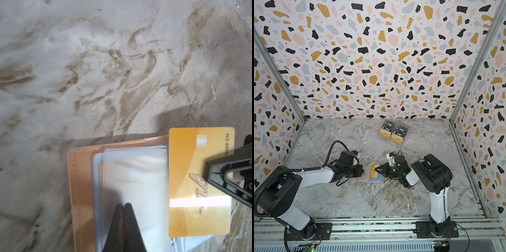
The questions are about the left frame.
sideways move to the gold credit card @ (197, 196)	0.060 meters to the right.
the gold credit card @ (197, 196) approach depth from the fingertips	0.019 meters.
